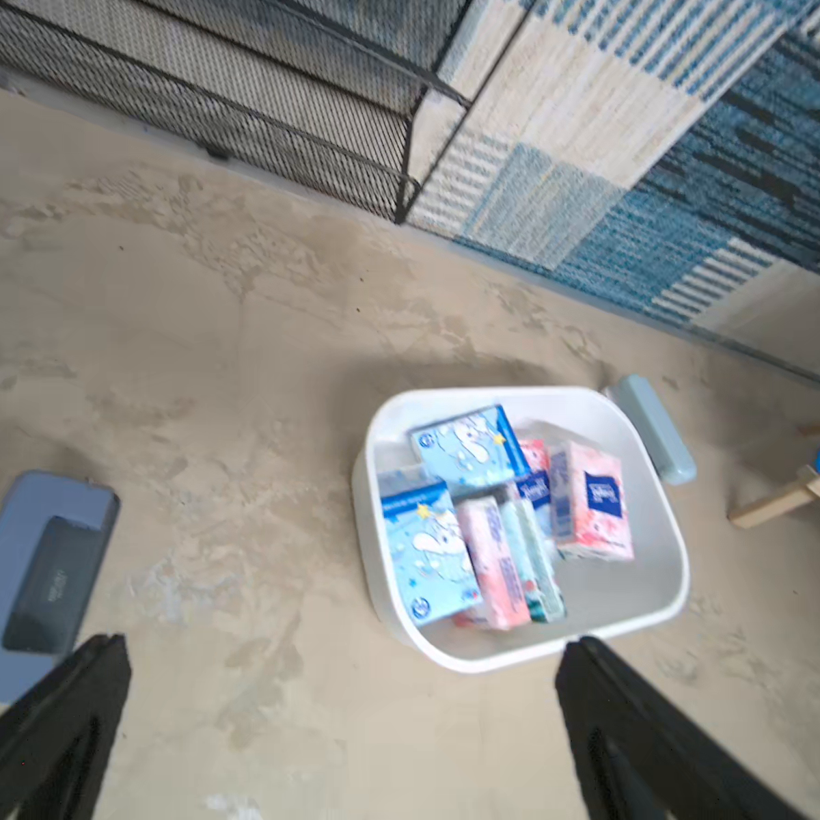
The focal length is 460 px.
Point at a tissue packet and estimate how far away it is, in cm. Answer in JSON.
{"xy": [430, 556], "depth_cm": 28.0}
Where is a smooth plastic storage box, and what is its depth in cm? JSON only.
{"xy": [622, 596], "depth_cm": 33.8}
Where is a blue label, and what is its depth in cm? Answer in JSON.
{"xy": [603, 490], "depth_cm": 34.8}
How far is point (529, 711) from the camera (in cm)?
31.7
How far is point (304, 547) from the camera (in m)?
0.314
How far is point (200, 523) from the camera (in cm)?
29.9
